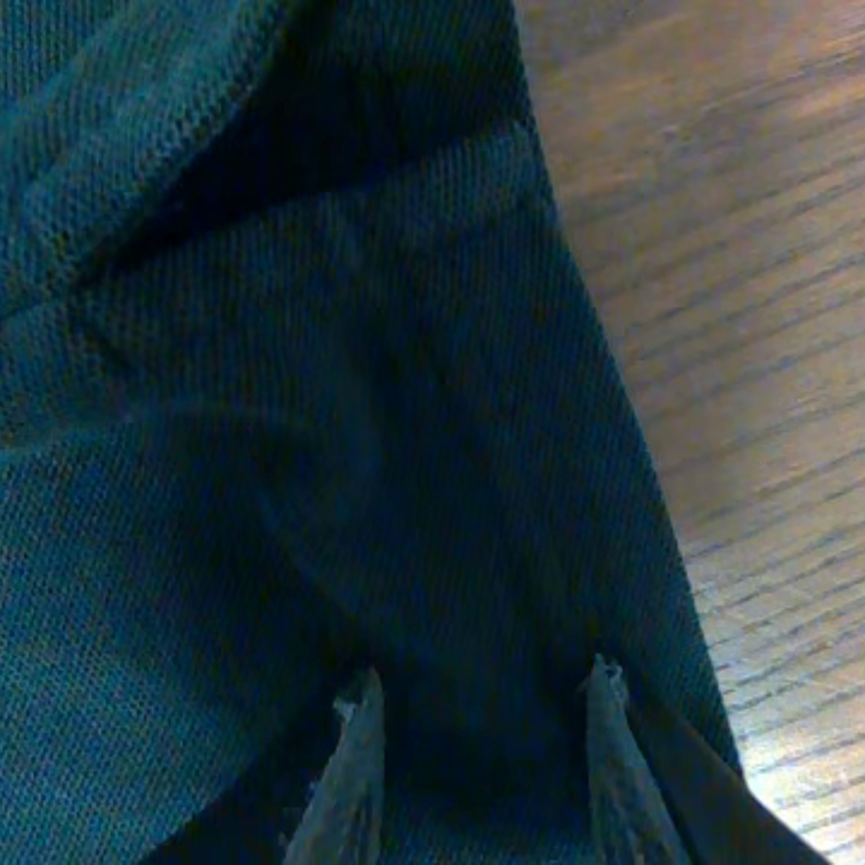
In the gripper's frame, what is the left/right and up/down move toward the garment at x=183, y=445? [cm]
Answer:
Left 3.5 centimeters, up 3.2 centimeters
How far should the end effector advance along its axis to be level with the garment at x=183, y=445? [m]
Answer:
0.010 meters
